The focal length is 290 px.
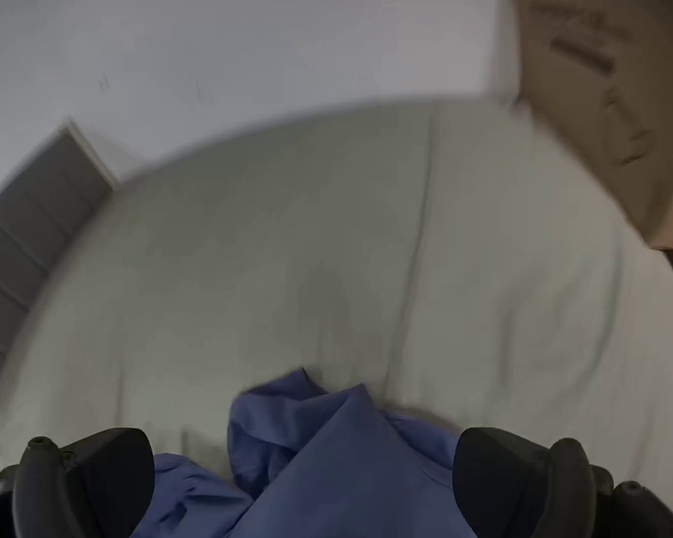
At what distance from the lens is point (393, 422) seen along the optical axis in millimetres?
217

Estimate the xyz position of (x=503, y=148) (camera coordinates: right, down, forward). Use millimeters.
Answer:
(290, -211, 423)

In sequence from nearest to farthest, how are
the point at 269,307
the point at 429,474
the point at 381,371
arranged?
the point at 429,474 → the point at 381,371 → the point at 269,307

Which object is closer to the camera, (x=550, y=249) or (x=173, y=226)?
(x=550, y=249)

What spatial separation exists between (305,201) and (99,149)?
105.3 cm

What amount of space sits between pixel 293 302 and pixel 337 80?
2.263 feet

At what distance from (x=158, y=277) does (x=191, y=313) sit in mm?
134

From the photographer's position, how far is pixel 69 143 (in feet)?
2.358

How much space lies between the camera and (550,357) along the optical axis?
218 mm

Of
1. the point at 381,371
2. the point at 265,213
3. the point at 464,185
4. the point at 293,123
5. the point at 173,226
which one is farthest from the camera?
the point at 293,123

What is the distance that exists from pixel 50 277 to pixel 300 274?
91.5 cm

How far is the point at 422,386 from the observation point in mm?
234

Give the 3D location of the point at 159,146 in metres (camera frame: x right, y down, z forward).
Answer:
(-0.627, -0.469, 0.864)

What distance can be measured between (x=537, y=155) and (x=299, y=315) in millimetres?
469

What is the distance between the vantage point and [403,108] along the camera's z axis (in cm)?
58.6

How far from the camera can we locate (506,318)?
252 millimetres

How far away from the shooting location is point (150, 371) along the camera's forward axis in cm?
30.3

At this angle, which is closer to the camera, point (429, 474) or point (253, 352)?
point (429, 474)

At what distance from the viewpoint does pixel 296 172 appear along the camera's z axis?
1.632ft

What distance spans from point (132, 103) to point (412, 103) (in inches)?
34.71

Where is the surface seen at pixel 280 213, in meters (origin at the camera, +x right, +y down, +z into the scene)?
(-0.083, -0.085, 0.429)

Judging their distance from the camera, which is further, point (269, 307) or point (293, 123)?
point (293, 123)

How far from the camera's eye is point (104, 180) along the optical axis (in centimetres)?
89.5
